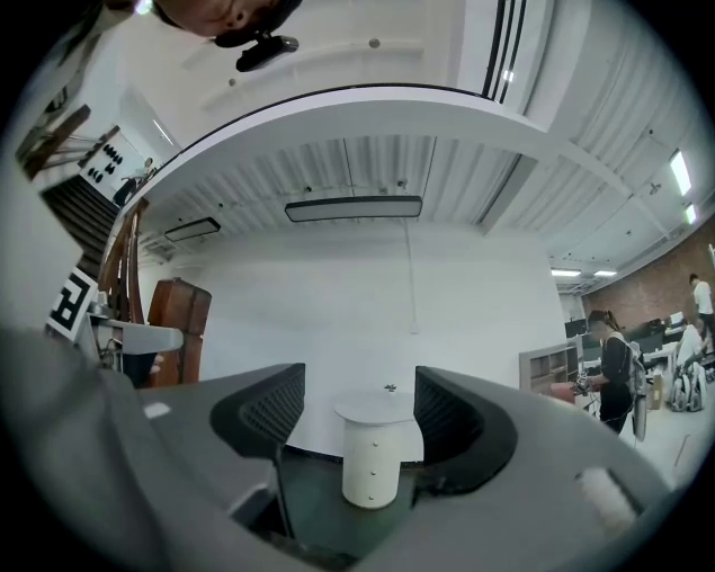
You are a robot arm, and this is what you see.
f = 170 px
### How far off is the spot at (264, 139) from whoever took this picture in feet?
Around 2.7 feet.

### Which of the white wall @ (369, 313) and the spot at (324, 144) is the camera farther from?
The white wall @ (369, 313).

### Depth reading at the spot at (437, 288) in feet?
Around 5.1 feet.

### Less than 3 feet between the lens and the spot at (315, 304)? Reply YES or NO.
NO.

